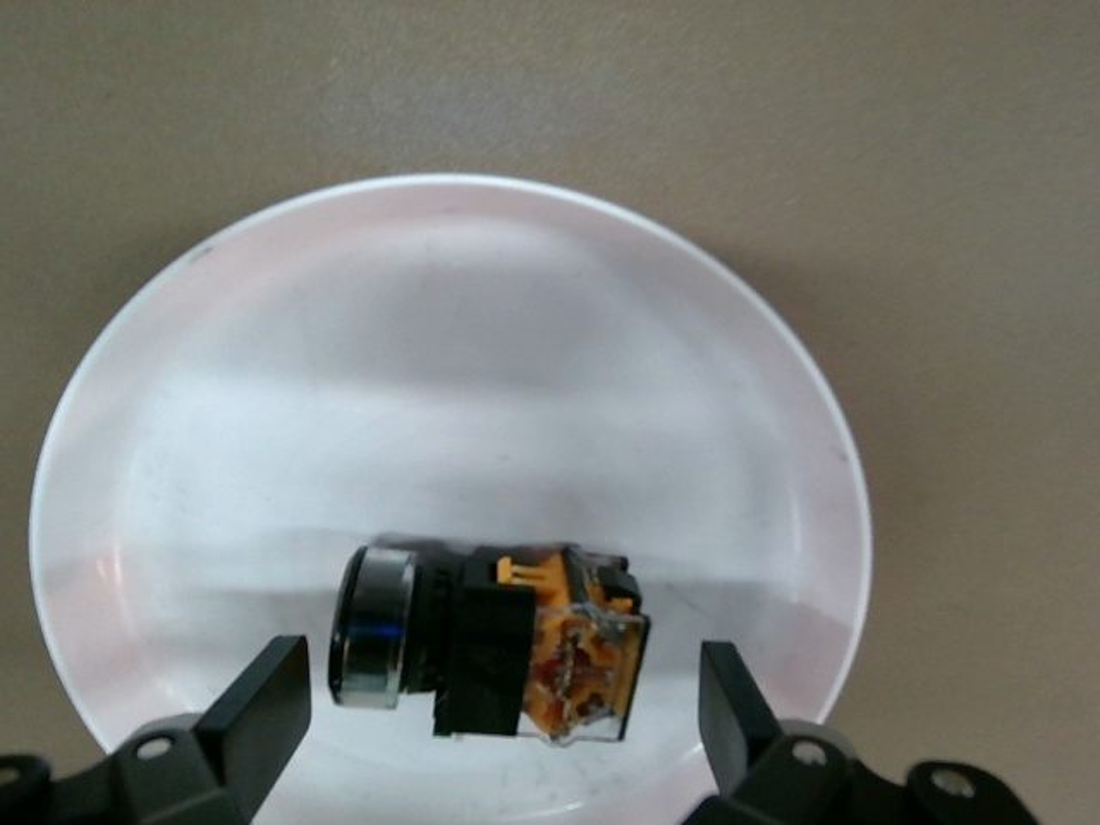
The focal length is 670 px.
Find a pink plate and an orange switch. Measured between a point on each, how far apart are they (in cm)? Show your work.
Pink plate: pixel (447, 344), depth ≈ 14.8 cm
Orange switch: pixel (516, 645), depth ≈ 14.0 cm
Offset across the image ≈ 6.6 cm
Depth offset = 14.8 − 14.0 = 0.8 cm
Distance = √(offset across the image² + depth offset²) = √(6.6² + 0.8²) = 6.6 cm
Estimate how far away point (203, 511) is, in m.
0.156
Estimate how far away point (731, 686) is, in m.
0.127
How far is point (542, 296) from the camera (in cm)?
14.4
